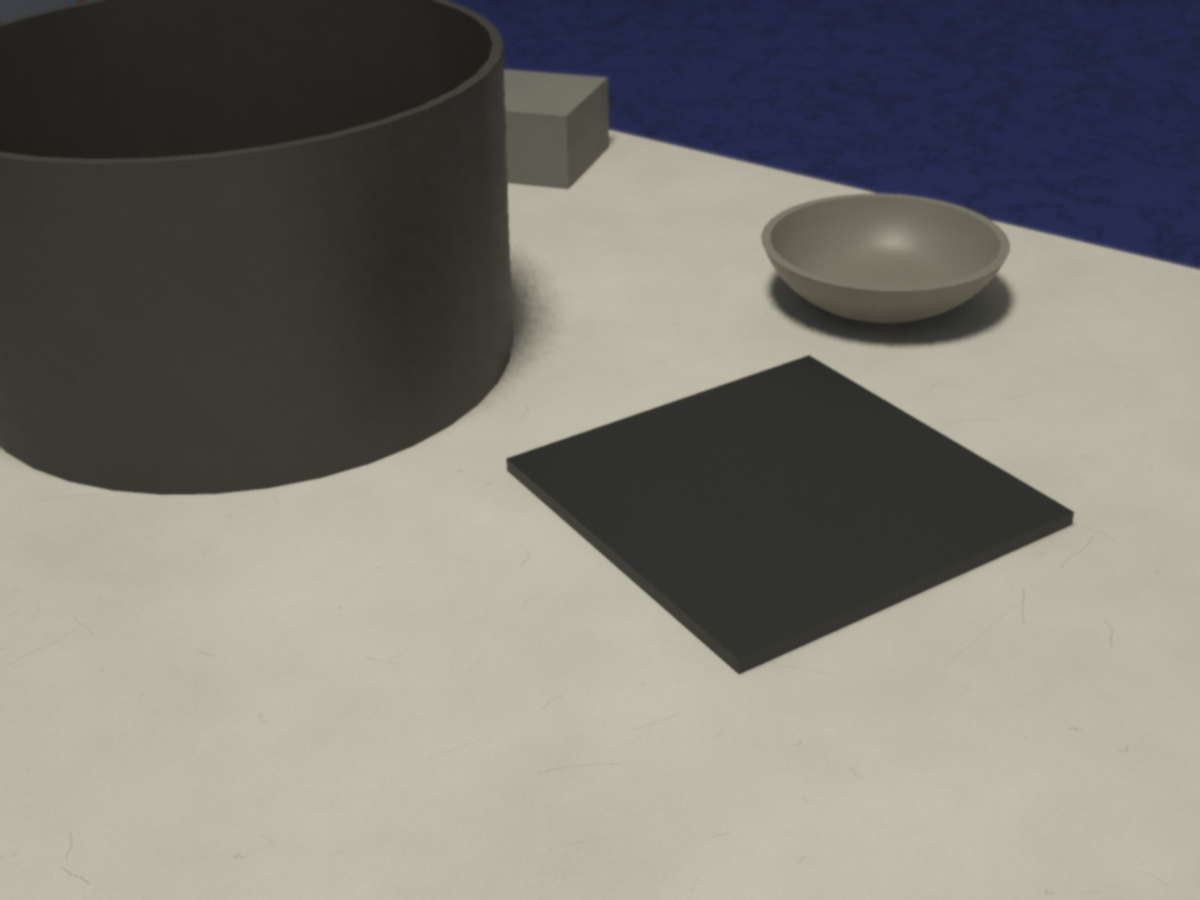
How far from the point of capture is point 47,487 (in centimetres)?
41.9

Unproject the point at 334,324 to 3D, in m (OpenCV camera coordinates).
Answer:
(-0.069, -0.033, 0.399)

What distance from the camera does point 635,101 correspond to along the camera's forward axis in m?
3.36

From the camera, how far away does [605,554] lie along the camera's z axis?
15.07 inches

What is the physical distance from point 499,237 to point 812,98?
9.916 ft

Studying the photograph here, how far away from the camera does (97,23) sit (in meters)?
0.49

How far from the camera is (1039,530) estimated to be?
383mm

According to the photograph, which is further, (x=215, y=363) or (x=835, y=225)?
(x=835, y=225)

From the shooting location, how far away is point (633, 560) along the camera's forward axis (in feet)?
1.23

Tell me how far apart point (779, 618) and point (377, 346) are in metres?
0.13

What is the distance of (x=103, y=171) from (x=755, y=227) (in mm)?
264

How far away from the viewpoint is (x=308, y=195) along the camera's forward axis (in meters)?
0.38

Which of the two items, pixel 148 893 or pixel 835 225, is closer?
pixel 148 893

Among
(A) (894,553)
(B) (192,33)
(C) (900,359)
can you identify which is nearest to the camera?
(A) (894,553)

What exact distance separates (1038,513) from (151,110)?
32.0 centimetres

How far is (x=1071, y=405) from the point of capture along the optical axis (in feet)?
1.45

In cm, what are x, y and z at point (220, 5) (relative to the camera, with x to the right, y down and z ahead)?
(-12.6, -14.7, 50.8)
